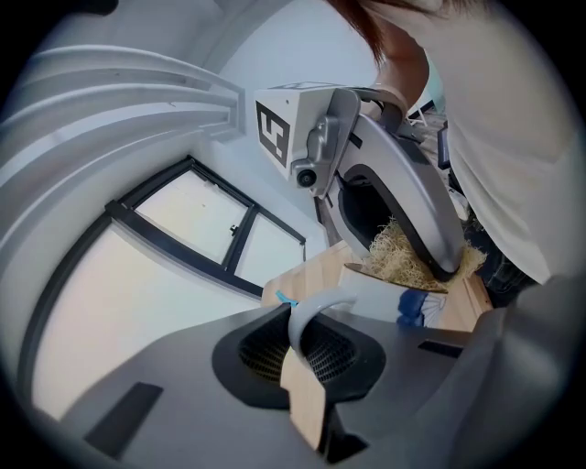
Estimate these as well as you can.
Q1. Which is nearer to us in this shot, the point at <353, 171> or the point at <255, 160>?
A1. The point at <353, 171>.

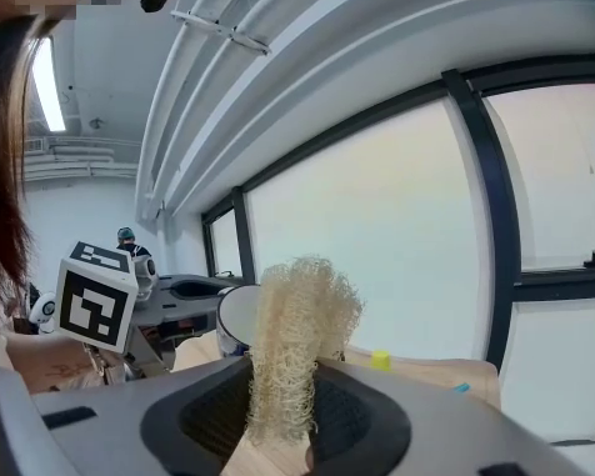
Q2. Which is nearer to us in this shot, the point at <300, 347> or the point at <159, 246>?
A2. The point at <300, 347>.

